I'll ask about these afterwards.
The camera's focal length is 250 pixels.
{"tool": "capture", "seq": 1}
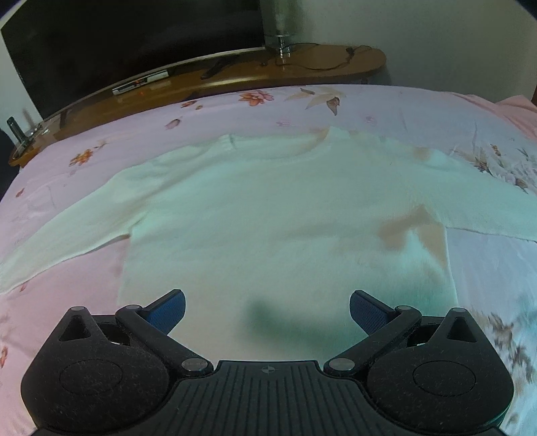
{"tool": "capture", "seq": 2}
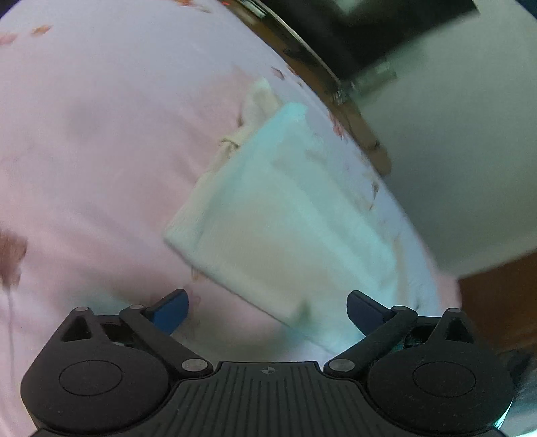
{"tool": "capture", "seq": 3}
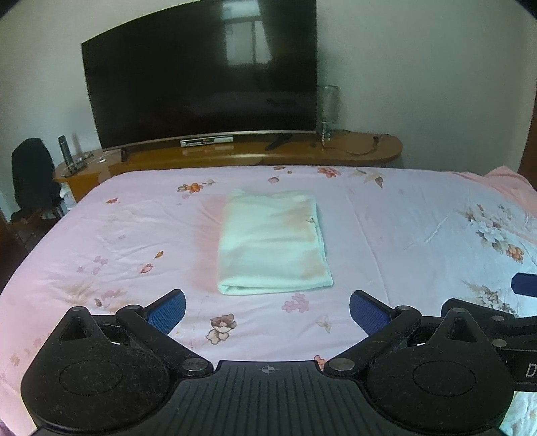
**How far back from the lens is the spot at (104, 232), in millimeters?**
~498 mm

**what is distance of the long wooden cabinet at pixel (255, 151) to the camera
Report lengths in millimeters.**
~1054 mm

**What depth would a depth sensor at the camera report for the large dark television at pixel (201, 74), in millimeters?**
~919 mm

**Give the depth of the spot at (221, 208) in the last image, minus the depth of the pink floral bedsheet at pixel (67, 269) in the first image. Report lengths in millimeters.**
301 mm

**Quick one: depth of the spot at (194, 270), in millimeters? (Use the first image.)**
~247 mm

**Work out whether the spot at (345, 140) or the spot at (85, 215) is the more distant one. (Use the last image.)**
the spot at (345, 140)

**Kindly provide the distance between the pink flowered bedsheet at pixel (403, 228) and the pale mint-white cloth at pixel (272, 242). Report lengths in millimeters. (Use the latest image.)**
~292 mm

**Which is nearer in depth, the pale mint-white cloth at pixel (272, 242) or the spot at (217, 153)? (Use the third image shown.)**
the pale mint-white cloth at pixel (272, 242)

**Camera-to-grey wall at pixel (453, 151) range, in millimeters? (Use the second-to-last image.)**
~1010 mm

